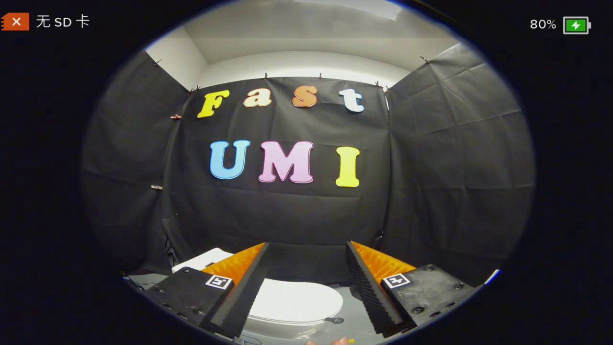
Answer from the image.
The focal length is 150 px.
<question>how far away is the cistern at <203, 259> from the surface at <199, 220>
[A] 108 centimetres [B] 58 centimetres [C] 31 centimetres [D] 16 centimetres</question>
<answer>B</answer>
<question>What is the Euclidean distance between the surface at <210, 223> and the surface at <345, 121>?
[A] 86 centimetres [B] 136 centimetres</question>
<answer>B</answer>
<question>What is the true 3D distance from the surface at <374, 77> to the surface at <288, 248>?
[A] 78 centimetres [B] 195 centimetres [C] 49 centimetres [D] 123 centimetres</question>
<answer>B</answer>
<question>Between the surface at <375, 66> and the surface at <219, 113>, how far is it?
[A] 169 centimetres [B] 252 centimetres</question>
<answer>A</answer>
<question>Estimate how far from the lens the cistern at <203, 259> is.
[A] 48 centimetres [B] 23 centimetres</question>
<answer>A</answer>
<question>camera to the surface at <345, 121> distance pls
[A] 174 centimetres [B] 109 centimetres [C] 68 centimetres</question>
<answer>B</answer>
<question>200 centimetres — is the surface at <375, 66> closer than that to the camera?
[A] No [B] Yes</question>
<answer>B</answer>
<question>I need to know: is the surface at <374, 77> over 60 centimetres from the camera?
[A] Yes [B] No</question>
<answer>A</answer>
